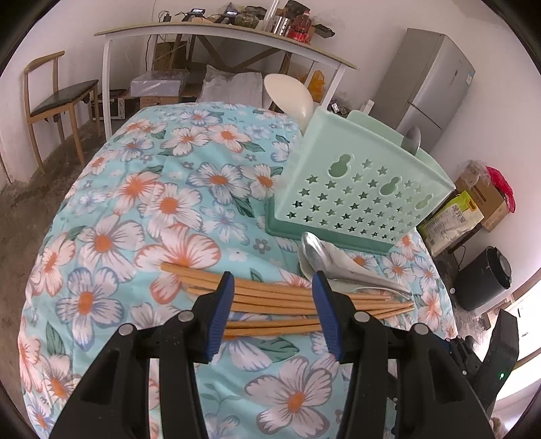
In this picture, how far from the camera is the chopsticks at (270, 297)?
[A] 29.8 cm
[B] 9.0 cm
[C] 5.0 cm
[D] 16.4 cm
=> [D] 16.4 cm
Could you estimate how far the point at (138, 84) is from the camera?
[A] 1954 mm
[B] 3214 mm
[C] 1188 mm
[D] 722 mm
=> [D] 722 mm
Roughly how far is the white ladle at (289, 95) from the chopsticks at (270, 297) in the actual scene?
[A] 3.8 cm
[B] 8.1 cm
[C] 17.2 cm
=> [C] 17.2 cm
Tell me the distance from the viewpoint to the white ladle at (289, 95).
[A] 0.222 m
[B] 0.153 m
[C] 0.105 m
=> [B] 0.153 m
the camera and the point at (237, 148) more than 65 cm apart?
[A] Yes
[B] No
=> [B] No
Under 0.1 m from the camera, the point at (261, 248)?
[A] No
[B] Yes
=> [A] No
